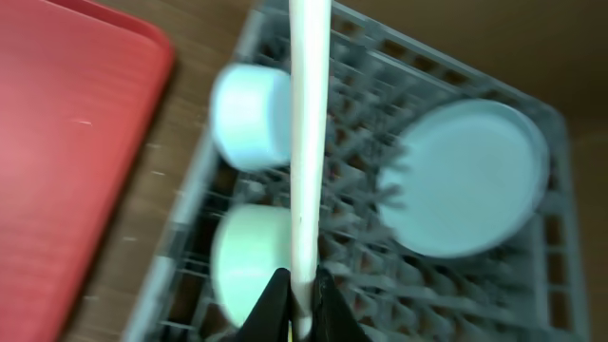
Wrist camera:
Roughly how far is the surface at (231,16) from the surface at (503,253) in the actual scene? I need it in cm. Looks like 53.6 cm.
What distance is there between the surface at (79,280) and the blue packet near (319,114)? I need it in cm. I don't see a blue packet.
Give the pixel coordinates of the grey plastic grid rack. (456,76)
